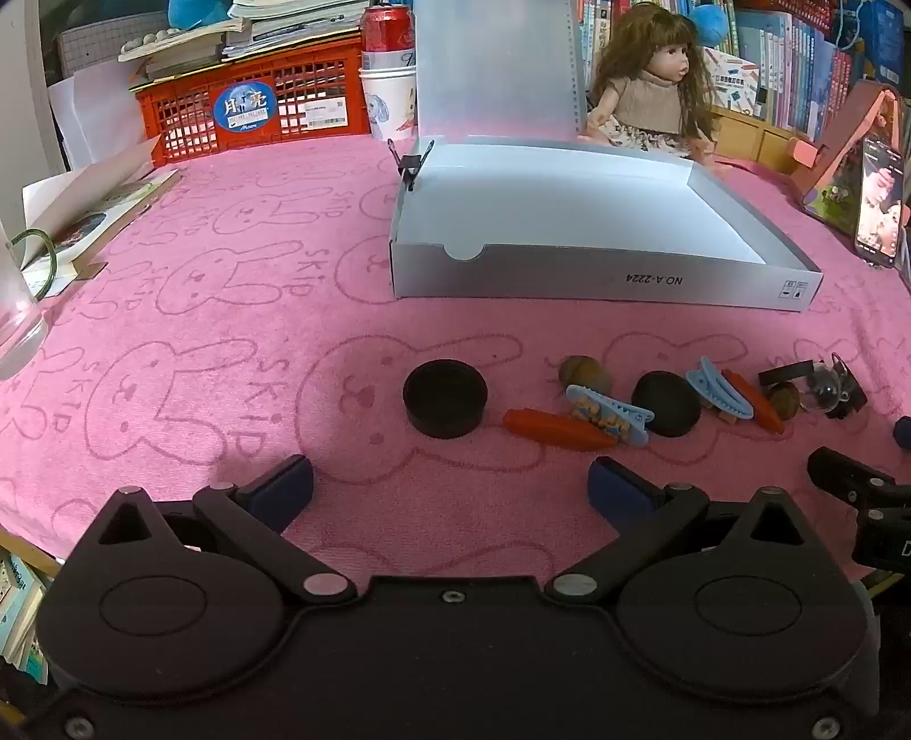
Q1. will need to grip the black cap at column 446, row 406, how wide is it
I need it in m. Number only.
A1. 0.034

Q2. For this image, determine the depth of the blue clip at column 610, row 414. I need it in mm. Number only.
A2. 160

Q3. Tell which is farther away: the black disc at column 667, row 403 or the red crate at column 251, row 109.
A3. red crate

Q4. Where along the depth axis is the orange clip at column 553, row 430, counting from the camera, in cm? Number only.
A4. 16.3

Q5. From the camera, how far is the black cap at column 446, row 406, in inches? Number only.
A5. 6.6

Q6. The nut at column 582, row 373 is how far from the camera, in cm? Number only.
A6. 17.6

